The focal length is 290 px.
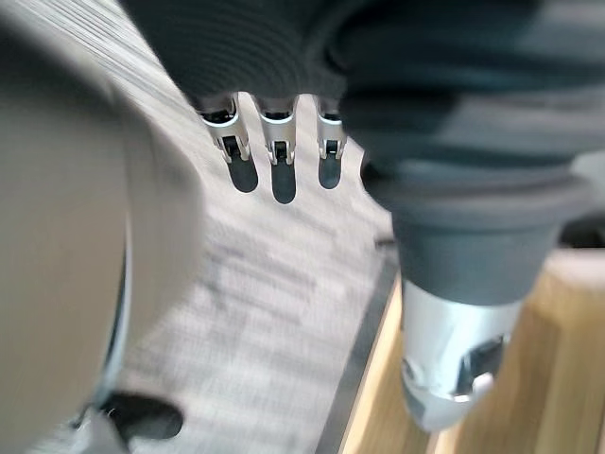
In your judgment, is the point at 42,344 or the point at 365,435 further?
the point at 365,435

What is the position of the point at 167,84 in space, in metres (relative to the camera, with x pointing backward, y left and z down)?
(-0.524, 0.265, -0.278)

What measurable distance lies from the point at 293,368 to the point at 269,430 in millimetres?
123

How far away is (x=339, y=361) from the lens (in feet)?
2.087

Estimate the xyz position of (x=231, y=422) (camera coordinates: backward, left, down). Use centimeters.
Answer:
(-53.5, 15.2, 35.1)

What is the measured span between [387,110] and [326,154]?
11.7cm

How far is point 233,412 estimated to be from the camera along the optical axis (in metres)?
0.538

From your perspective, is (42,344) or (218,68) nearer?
(218,68)

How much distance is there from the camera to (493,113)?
4.0 centimetres

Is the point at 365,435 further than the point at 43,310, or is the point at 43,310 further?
the point at 365,435

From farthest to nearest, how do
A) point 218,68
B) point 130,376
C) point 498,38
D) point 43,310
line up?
1. point 130,376
2. point 43,310
3. point 218,68
4. point 498,38

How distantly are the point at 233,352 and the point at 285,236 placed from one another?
0.805 ft

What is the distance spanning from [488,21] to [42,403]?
7.08 inches

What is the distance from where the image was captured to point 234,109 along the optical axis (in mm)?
107

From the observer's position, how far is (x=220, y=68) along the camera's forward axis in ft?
0.225

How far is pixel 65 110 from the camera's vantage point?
112mm

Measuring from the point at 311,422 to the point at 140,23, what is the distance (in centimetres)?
69.8

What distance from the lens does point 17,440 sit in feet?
0.359

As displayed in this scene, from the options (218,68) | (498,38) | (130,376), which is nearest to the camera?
(498,38)

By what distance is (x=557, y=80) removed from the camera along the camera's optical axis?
0.121 feet

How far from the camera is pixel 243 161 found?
0.515 feet

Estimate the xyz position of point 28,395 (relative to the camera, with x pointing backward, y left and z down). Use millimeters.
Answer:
(-106, 108, 61)

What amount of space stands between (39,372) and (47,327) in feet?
0.061
